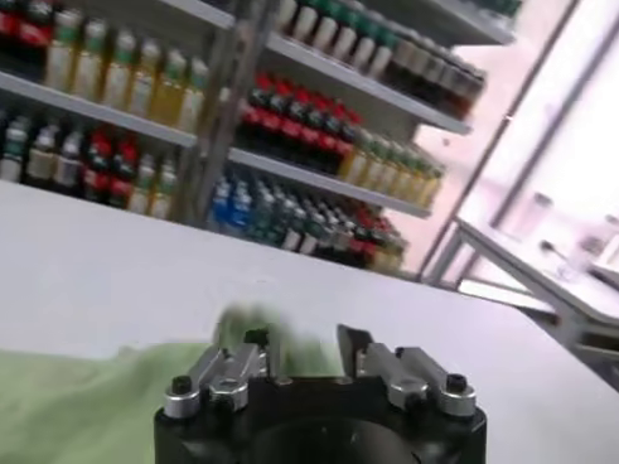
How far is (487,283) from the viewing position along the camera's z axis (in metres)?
3.029

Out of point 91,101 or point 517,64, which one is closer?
point 91,101

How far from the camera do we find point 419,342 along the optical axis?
517mm

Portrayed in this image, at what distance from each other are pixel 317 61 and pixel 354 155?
1.158 ft

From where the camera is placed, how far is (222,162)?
1.230 metres

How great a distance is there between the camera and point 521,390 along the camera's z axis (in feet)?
1.719

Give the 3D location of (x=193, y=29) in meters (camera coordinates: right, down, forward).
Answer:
(-0.399, -0.693, 1.406)

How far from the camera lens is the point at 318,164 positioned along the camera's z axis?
148.0cm

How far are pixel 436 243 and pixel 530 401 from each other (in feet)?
3.901

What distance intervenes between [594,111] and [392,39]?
5.954 feet

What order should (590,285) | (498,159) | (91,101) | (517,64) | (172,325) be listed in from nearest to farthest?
(172,325), (91,101), (590,285), (517,64), (498,159)

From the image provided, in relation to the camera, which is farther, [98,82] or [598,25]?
[598,25]

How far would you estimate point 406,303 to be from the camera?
0.609 m

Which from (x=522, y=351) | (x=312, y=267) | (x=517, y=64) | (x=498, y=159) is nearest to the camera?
(x=312, y=267)

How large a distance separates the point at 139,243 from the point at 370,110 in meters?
1.533

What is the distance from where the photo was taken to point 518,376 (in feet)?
1.827

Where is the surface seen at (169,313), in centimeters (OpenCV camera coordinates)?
(-12.3, 7.1, 35.5)

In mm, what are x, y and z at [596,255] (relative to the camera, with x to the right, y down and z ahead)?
(824, 67, 1246)

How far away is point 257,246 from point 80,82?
2.893 feet

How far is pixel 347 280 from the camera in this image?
58.7 centimetres

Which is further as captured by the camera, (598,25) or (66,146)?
(598,25)

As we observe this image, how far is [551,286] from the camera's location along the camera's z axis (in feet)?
3.987

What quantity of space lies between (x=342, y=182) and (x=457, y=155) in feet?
2.188
